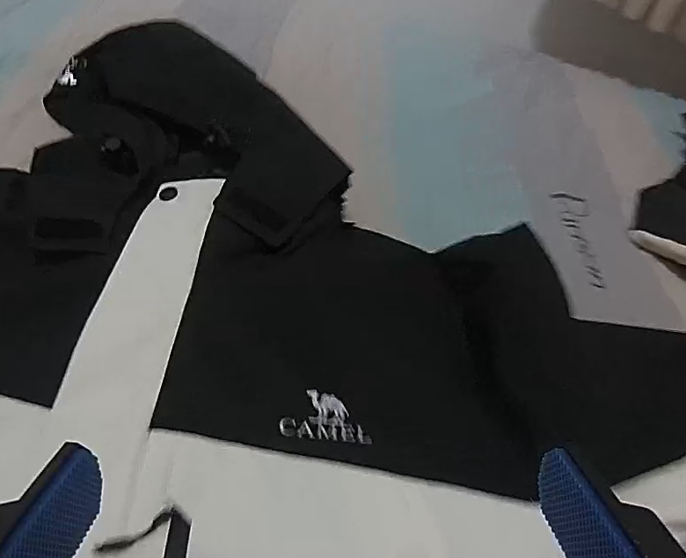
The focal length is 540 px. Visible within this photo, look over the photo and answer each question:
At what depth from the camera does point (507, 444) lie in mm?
293

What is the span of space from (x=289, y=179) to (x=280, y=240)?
0.167 ft

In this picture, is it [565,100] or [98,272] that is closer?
[98,272]

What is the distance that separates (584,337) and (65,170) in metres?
0.410

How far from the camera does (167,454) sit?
9.80 inches

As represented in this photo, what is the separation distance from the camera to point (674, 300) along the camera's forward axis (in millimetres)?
482

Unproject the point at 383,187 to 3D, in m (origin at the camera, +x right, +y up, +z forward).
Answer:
(0.037, 0.084, 0.489)

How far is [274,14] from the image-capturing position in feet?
2.151

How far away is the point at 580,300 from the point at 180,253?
0.335m

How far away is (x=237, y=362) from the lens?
0.299 metres

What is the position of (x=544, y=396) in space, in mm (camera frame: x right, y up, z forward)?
(124, -71, 312)

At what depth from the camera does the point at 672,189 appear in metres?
0.559

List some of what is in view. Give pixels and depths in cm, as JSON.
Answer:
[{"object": "camel logo", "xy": [326, 418], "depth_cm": 28.8}, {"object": "striped bed", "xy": [454, 79], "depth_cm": 64.6}, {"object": "hood", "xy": [181, 106], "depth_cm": 42.2}]

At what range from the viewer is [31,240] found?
307 mm

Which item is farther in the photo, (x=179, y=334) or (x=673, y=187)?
(x=673, y=187)

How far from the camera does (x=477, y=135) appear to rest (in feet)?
1.916

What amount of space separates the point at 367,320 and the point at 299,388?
0.222 feet

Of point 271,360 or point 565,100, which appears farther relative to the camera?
point 565,100
